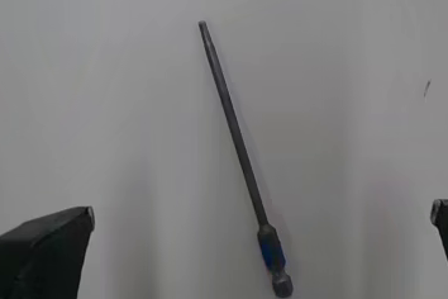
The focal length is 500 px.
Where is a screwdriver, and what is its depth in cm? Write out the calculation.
Pixel: (267, 236)
Opposite edges: (201, 21), (285, 296)
Size in pixels = sqrt((285 - 201)^2 + (296 - 21)^2) = 288 px
True size: about 9.8 cm
Distance from the camera = focal length * true size / size in pixels = 500 * 9.8 / 288 = 17.0 cm
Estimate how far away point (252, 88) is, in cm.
16.7
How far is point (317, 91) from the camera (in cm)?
16.8
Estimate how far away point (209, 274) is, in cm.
17.6
